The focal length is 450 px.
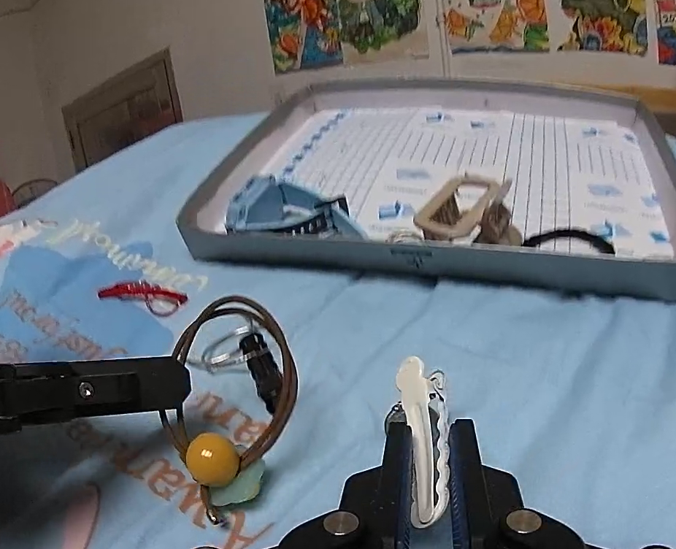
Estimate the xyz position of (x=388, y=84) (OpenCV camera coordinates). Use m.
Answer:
(0.045, -0.201, 0.444)

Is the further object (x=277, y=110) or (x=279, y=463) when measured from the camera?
(x=277, y=110)

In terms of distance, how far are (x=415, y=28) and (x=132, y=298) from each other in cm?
110.2

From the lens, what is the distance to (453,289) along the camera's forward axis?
24.2 centimetres

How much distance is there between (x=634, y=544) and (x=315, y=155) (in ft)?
1.22

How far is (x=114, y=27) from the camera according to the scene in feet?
5.14

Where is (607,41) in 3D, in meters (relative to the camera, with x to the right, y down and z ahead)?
(0.627, -0.609, 0.864)

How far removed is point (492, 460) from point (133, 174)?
459mm

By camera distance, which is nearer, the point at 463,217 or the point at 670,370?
the point at 670,370

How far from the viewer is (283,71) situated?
133.0 centimetres

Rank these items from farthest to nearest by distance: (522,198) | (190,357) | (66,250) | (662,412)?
1. (66,250)
2. (522,198)
3. (190,357)
4. (662,412)

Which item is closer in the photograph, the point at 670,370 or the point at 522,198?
the point at 670,370

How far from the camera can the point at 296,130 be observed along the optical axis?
0.45 metres

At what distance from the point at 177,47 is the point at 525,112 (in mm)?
1516

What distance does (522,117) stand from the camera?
389 millimetres

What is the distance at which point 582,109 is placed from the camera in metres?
0.37

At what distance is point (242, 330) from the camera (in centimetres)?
24.2

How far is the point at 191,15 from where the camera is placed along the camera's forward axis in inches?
54.33

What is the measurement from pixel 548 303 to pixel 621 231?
0.09 meters

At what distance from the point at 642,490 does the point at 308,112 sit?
1.516 feet

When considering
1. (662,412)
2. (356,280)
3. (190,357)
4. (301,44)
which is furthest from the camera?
(301,44)

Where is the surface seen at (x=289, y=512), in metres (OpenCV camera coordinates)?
(-0.018, 0.075, 0.130)

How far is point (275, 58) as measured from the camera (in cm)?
132.0
